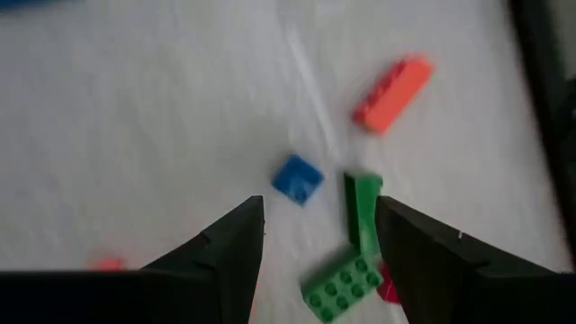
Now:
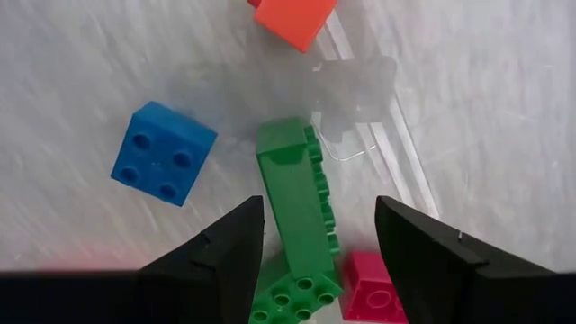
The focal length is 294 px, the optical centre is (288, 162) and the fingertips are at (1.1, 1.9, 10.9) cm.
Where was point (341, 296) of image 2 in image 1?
[380, 286]
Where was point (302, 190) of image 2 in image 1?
[370, 205]
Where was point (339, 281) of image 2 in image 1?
[381, 272]
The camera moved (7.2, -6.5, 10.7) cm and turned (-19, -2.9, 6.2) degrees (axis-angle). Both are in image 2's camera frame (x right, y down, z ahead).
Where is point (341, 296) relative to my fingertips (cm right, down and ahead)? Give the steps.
Same point in image 1: (380, 286)
Lens distortion: small
With the camera's turn undone = (380, 286) rotated by (19, 2.9, -6.2) degrees = (396, 173)
Disparity in y = 173 − 296 = -123 px
Pixels from centre = 173 − 162 = 11 px
Depth = (focal length × move down − pixels from centre × move ahead) ÷ disparity = (294 × (-6.5) − 11 × 10.7) ÷ (-123) = (-1911 − 117.7) ÷ (-123) = -2028.7 ÷ (-123) = 16.5 cm
Right of the camera = (x − centre x) × depth ÷ focal length = (341 − 288) × 16.5 ÷ 294 = 3.0 cm
Down from the camera = (y − centre y) × depth ÷ focal length = (296 − 162) × 16.5 ÷ 294 = 7.5 cm
Offset = (right, down, depth) − fingertips = (3.0, 7.5, 16.5) − (1.1, 1.9, 10.9) = (1.9, 5.6, 5.6) cm
Between the fingers? no
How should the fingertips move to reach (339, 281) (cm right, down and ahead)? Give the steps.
Same point in image 1: (381, 272)
Lens distortion: small
With the camera's turn undone = (381, 272) rotated by (19, 2.9, -6.2) degrees = (398, 160)
Disparity in y = 160 − 281 = -121 px
Pixels from centre = 160 − 162 = -2 px
Depth = (focal length × move down − pixels from centre × move ahead) ÷ disparity = (294 × (-6.5) − (-2) × 10.7) ÷ (-121) = (-1911 − (-21.4)) ÷ (-121) = -1889.6 ÷ (-121) = 15.6 cm
Right of the camera = (x − centre x) × depth ÷ focal length = (339 − 288) × 15.6 ÷ 294 = 2.7 cm
Down from the camera = (y − centre y) × depth ÷ focal length = (281 − 162) × 15.6 ÷ 294 = 6.3 cm
Offset = (right, down, depth) − fingertips = (2.7, 6.3, 15.6) − (1.1, 1.9, 10.9) = (1.6, 4.4, 4.7) cm
Between the fingers? no
